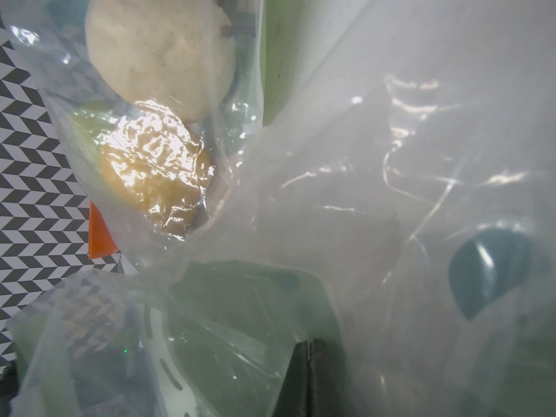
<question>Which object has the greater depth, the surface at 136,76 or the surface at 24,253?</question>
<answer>the surface at 24,253</answer>
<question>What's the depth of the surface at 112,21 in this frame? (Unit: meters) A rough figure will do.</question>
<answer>0.13 m</answer>
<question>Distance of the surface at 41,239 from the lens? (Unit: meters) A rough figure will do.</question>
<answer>0.49 m</answer>
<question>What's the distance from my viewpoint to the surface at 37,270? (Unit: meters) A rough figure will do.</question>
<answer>0.50 m</answer>
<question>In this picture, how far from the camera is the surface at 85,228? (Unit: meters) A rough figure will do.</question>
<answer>0.52 m</answer>
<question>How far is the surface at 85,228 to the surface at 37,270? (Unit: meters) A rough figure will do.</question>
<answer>0.11 m</answer>
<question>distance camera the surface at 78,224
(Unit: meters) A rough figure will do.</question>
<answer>0.51 m</answer>
